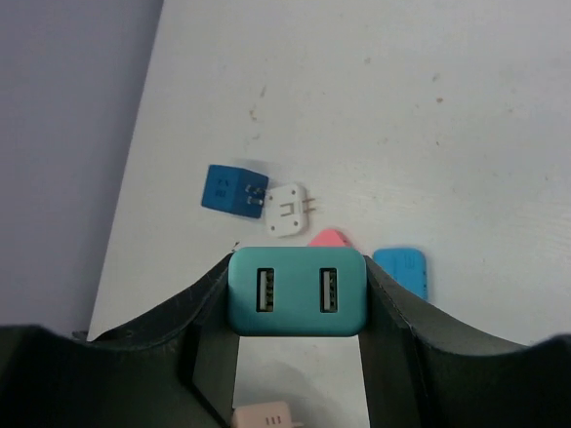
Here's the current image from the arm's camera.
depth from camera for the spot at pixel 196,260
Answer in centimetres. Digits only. 59.1
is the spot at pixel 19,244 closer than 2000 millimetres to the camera Yes.
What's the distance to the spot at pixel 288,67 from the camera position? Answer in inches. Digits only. 21.0
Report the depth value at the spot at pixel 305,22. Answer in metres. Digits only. 0.524
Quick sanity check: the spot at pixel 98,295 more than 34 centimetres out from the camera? Yes.
